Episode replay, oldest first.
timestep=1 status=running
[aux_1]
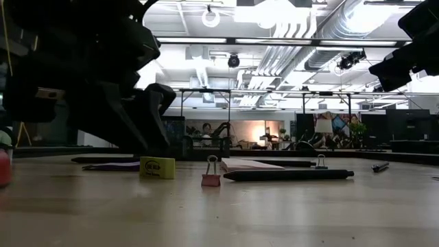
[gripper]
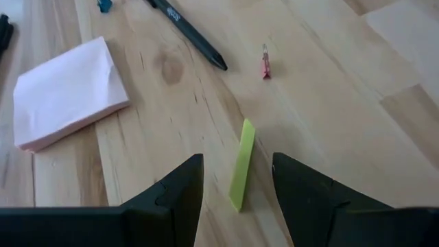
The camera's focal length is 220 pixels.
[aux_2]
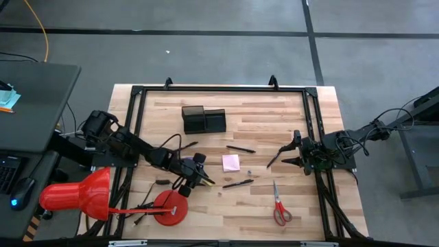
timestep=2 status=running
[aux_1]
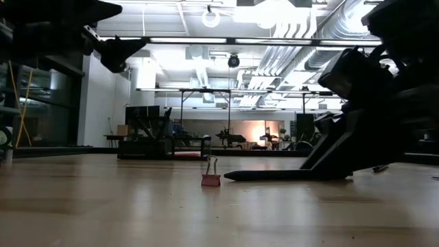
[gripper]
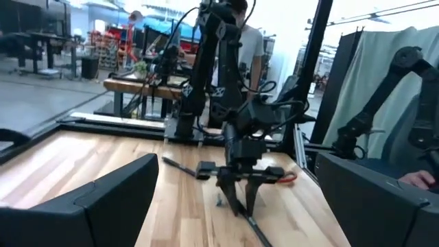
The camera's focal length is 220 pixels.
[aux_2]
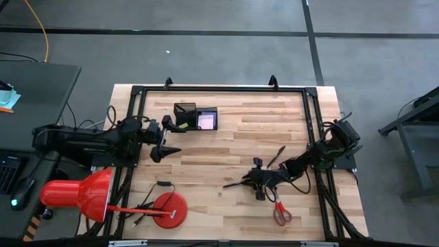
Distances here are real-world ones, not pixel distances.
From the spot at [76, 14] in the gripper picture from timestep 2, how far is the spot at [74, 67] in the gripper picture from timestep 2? 44.6 in
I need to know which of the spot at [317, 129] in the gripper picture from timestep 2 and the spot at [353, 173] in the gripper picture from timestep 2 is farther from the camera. the spot at [317, 129] in the gripper picture from timestep 2
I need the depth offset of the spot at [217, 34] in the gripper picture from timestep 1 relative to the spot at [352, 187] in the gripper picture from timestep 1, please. 2.4 in
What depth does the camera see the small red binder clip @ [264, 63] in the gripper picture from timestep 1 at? 6.5 in
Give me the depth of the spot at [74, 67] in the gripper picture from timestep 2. 198.4 in
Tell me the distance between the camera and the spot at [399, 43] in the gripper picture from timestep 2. 86.9 in
